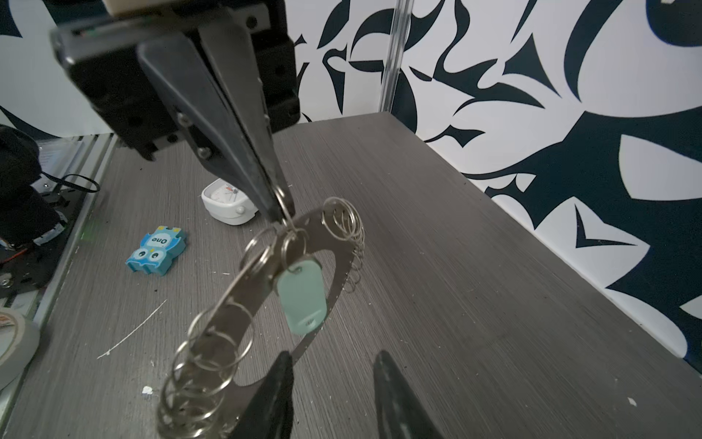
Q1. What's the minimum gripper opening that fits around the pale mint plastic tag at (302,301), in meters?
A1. 0.022 m.

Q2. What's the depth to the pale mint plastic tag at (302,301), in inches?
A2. 4.5 in.

